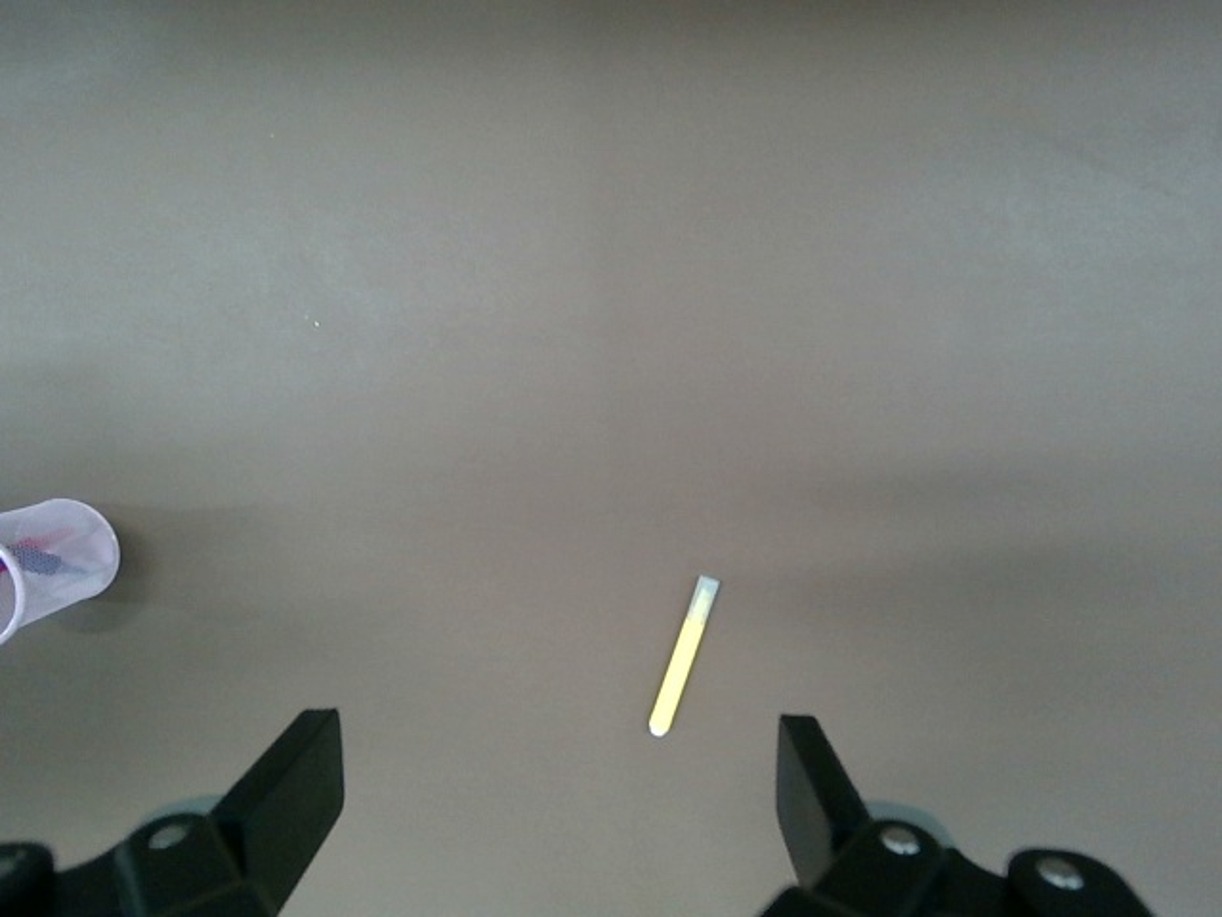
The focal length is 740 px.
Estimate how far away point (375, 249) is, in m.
0.538
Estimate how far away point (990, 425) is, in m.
0.542
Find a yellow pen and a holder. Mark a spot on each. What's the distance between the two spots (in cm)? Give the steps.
Yellow pen: at (684, 660), depth ~ 57.0 cm
Holder: at (54, 554), depth ~ 51.3 cm
Offset across the image ~ 45.5 cm
Depth offset = 57.0 - 51.3 = 5.7 cm
Straight-line distance = sqrt(offset across the image**2 + depth offset**2) = sqrt(45.5**2 + 5.7**2) = 45.9 cm
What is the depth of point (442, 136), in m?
0.525
